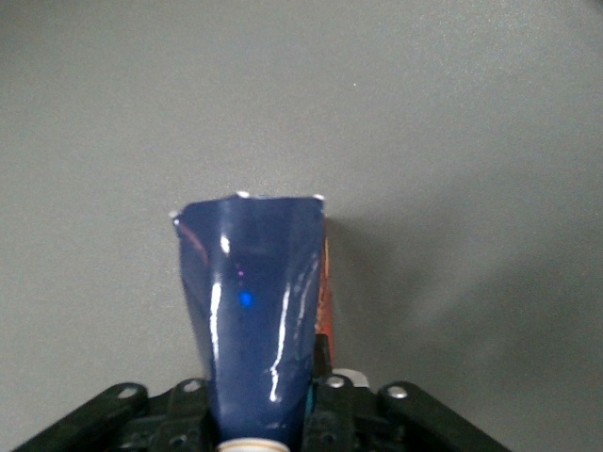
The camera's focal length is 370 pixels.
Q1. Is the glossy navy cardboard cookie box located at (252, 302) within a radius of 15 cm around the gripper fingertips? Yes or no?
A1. Yes

